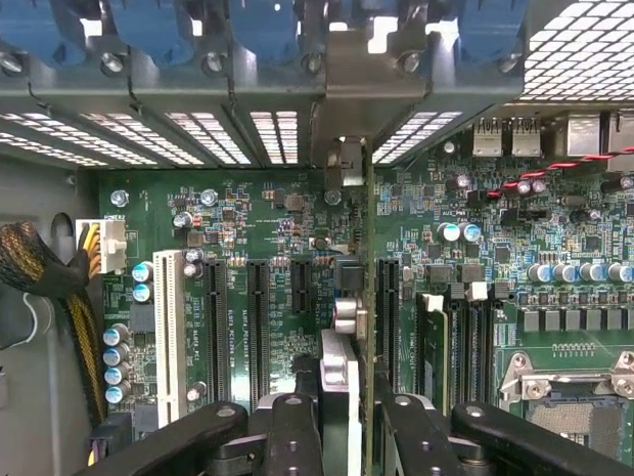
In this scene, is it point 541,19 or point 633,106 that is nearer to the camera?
point 541,19

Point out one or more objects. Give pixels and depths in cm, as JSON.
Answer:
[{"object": "gpu", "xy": [343, 402], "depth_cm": 11.7}]

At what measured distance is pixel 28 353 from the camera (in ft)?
0.492

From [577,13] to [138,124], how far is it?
0.363 ft

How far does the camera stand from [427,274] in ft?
0.639

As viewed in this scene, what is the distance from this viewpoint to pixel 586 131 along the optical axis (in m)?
0.169

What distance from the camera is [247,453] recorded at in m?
0.094

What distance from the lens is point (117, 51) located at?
81 millimetres

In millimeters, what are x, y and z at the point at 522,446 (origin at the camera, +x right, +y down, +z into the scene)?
(44, 45, 85)

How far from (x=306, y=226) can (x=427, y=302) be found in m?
0.066

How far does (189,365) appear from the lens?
0.190 meters

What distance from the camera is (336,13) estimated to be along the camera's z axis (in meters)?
0.078

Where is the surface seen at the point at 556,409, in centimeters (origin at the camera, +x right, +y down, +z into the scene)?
(12.0, 8.6, 19.8)

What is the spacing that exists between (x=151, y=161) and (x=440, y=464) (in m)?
0.151

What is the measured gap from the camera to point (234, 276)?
0.630 ft

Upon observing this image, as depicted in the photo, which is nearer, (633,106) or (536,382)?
(633,106)

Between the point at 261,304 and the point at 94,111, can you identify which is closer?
the point at 94,111

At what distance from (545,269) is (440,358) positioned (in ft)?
0.228
